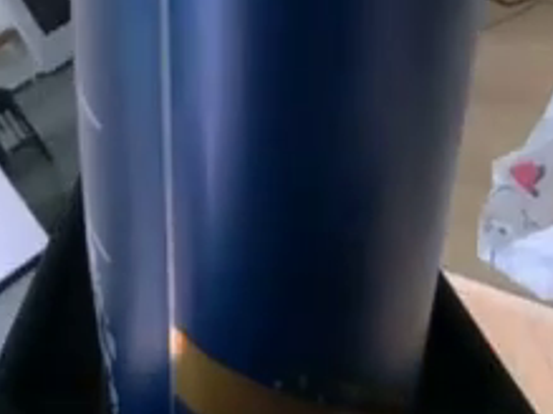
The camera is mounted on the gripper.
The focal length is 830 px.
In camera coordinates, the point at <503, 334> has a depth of 65.8cm.
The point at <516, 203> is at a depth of 56.8cm.
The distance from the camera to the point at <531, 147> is 58.6cm.
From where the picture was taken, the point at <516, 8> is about 107.5cm away.
